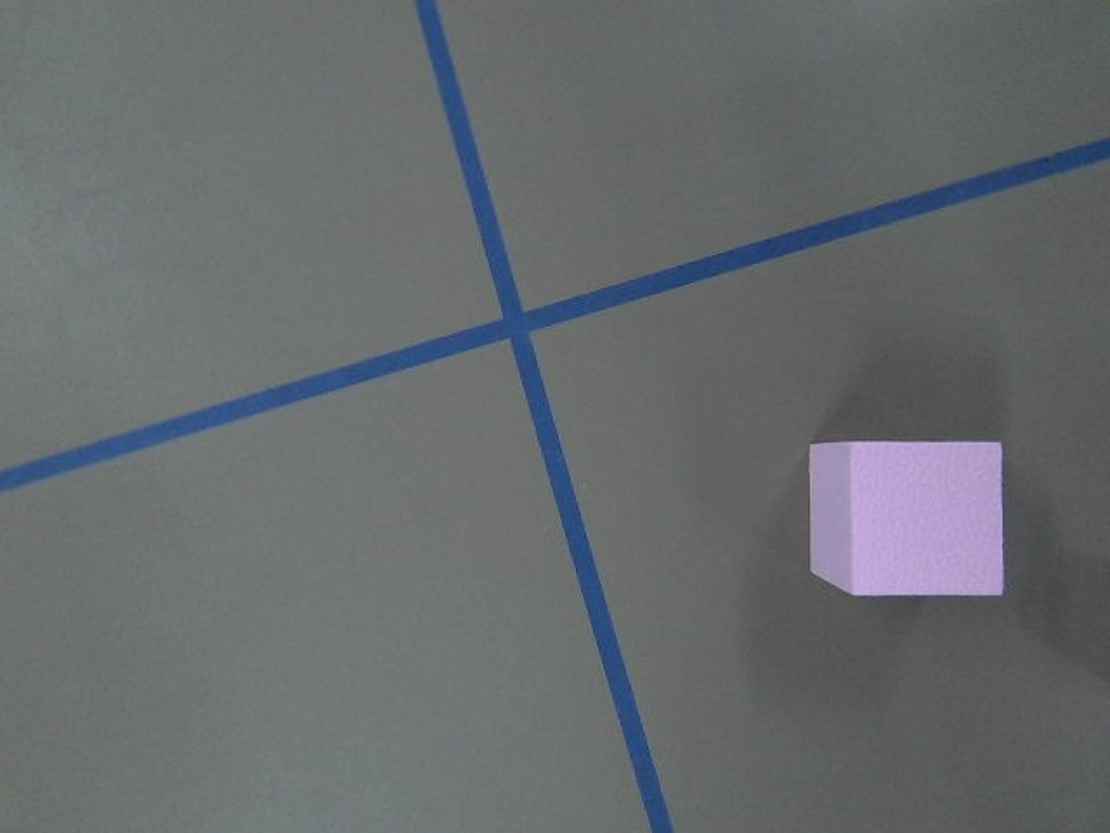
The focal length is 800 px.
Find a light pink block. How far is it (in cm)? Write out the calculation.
Location: (904, 512)
Endpoints: (810, 518), (1001, 518)
Size in pixels = 1001 - 810 = 191 px
Real size ≈ 7.9 cm
Depth = focal length × real size / size in pixels = 800 × 7.9 / 191 = 33.1 cm
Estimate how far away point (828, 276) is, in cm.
38.9
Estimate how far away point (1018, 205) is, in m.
0.39
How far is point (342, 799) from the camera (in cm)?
38.7
